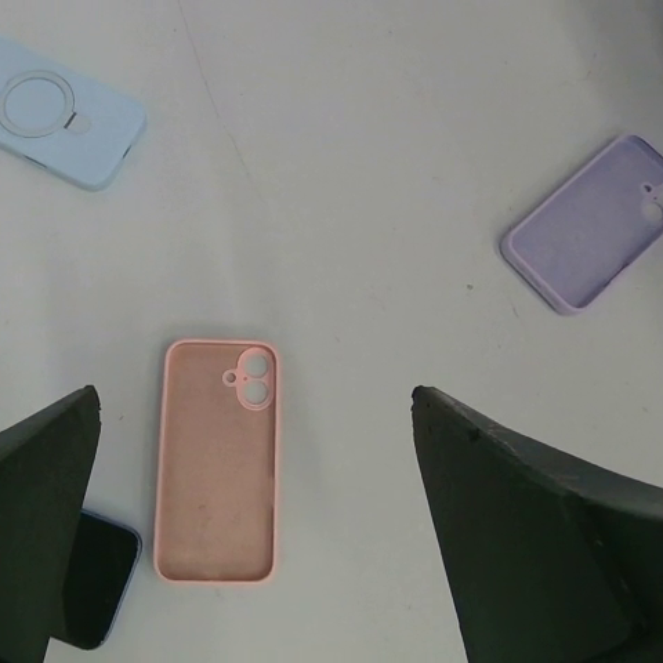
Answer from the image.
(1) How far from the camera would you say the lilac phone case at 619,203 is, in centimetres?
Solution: 39.9 centimetres.
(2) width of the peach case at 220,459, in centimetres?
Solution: 7.6 centimetres.
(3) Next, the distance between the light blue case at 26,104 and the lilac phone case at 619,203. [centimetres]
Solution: 44.3 centimetres.
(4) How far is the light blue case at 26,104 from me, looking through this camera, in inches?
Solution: 15.3 inches.
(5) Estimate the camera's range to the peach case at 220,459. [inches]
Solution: 13.6 inches.
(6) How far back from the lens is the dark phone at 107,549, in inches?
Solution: 12.8 inches.
